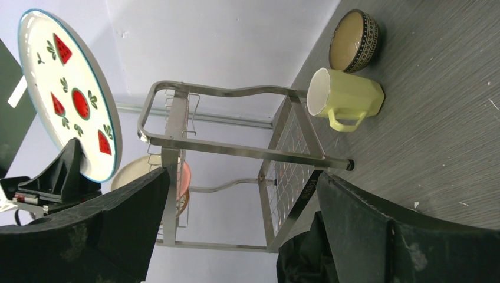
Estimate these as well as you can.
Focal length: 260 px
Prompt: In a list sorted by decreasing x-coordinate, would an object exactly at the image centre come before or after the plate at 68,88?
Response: before

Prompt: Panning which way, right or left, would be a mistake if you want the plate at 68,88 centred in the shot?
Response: right

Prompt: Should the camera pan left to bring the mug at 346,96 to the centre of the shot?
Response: no

